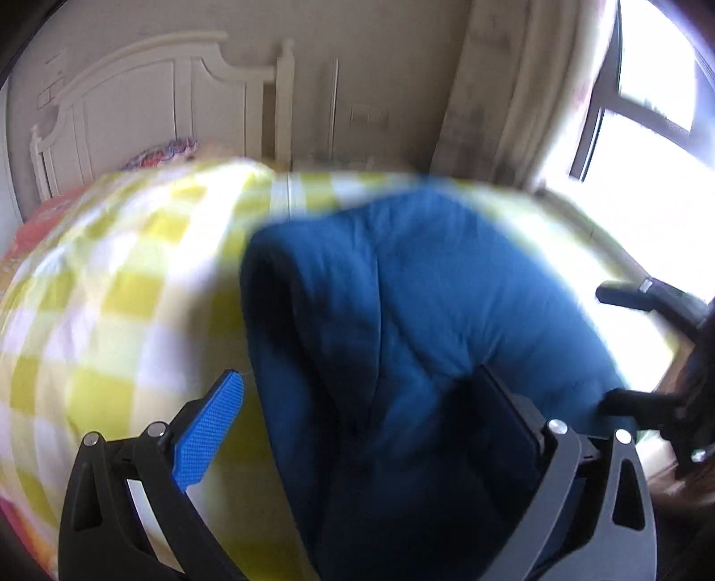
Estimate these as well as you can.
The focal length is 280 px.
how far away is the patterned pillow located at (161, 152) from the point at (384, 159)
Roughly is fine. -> About 0.95 m.
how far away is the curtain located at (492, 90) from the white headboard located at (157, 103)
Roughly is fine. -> About 1.33 m.
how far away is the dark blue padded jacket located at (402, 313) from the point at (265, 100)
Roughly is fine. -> About 1.15 m.
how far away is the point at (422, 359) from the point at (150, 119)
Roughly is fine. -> About 1.31 m.
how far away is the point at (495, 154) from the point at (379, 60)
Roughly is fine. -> About 0.64 m.
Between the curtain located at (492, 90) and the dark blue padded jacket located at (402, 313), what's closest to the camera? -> The dark blue padded jacket.
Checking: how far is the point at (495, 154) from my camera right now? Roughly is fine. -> About 0.80 m.
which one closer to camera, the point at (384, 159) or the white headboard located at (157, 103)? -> The white headboard located at (157, 103).
